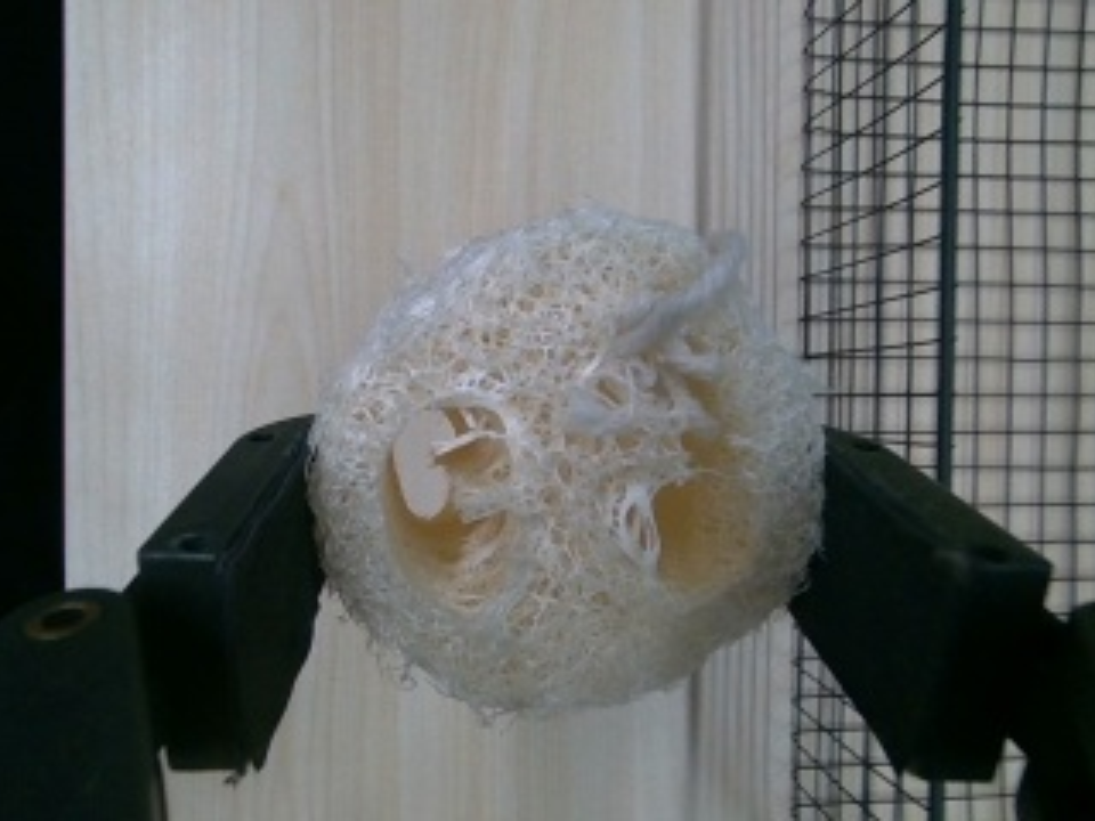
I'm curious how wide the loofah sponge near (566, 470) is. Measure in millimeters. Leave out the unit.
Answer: 59
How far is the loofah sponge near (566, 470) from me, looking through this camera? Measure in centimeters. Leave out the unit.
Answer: 8.0
